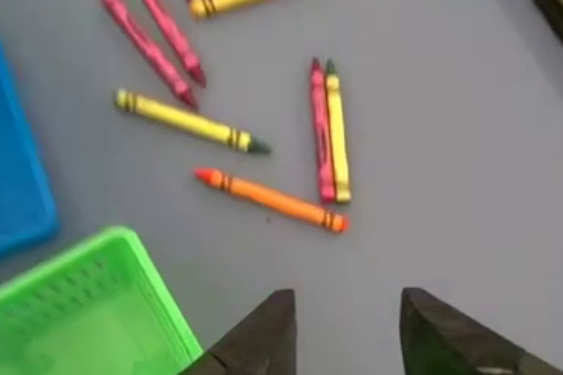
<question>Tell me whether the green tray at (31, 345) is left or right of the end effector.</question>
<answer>Left.</answer>
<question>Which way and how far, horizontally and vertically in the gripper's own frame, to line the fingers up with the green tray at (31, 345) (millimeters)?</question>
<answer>Left 146 millimeters; down 83 millimeters.</answer>
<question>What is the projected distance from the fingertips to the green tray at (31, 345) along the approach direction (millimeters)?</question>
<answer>116 millimeters.</answer>
